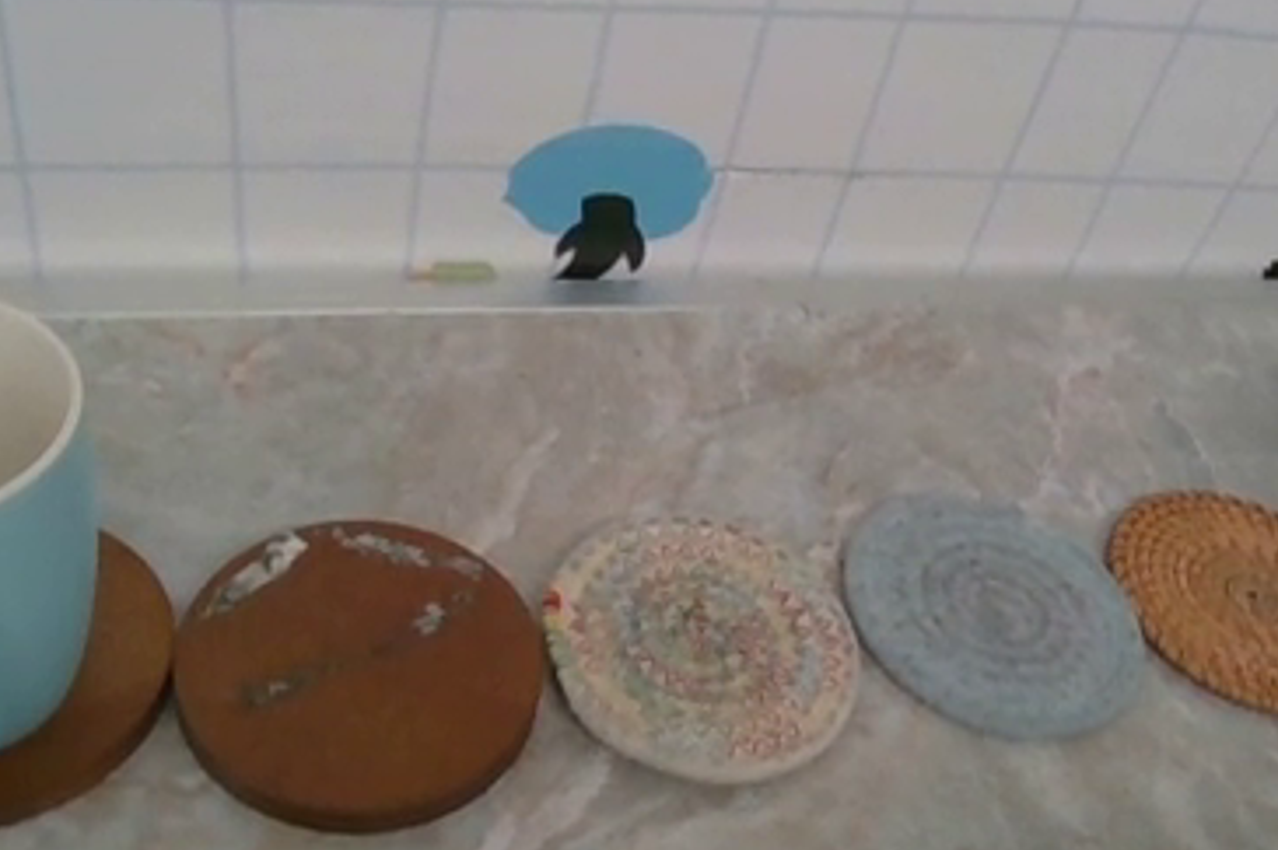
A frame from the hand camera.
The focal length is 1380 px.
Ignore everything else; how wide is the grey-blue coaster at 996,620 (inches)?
approximately 4.4 in
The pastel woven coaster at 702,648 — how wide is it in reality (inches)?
approximately 4.0 in
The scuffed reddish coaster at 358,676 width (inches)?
approximately 4.3 in
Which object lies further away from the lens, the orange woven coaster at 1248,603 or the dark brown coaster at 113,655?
the orange woven coaster
